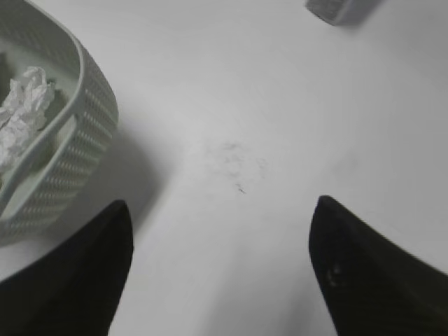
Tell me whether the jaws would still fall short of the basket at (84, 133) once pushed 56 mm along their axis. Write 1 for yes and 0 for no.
1
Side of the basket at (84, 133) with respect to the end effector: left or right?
Left
